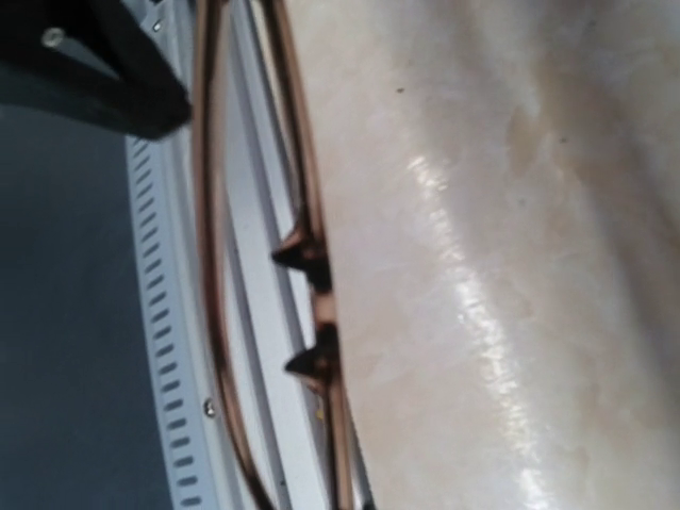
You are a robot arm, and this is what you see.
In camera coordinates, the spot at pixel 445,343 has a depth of 20.8 centimetres.
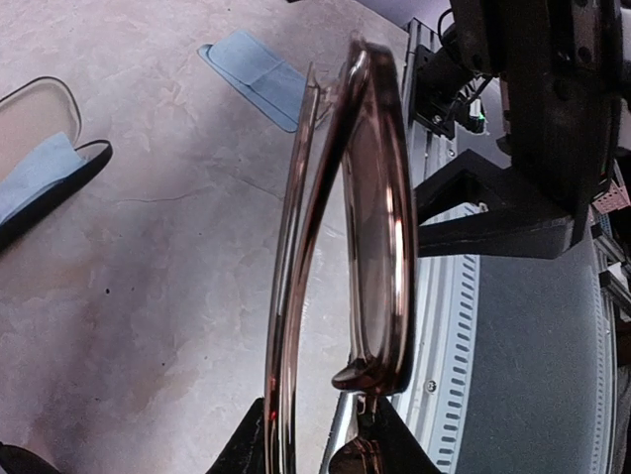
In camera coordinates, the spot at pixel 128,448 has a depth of 16.4 centimetres.
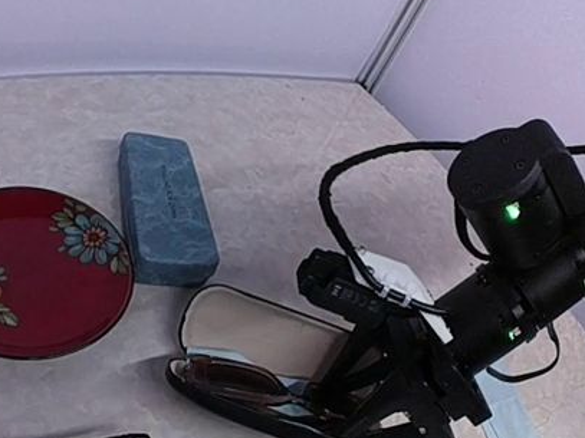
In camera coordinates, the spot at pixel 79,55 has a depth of 56.7 centimetres.
